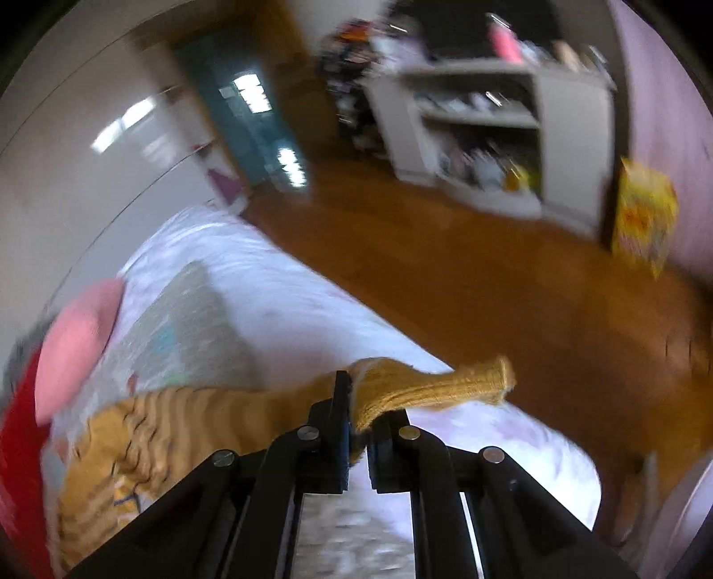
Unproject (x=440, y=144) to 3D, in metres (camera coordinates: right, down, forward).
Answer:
(0.478, -0.852, 1.234)

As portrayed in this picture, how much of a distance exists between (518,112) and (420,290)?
2.762 ft

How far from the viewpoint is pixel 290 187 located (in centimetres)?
215.5

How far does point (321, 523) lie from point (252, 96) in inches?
130.07

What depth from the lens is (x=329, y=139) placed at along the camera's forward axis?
2.13 metres

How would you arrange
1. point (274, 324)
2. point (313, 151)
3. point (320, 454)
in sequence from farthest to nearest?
point (313, 151), point (274, 324), point (320, 454)

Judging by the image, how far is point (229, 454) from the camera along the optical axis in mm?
67

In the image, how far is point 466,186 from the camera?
115.7cm

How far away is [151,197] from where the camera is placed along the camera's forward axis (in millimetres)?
1473

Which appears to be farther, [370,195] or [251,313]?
[370,195]

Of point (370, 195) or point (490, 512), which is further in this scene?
point (370, 195)

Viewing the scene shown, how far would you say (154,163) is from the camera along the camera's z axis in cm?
137.9

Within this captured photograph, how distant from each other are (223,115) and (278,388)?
3.02m

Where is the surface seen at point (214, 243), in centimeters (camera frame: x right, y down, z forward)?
(-31.9, -14.2, 57.4)

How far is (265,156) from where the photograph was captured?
102.86 inches

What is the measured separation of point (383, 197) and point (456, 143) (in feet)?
1.77

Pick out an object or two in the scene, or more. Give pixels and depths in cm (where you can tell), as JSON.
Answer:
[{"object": "wooden floor", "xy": [490, 276], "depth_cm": 89.6}, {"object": "yellow poster", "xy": [642, 218]}]

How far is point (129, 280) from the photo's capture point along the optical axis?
2.400ft
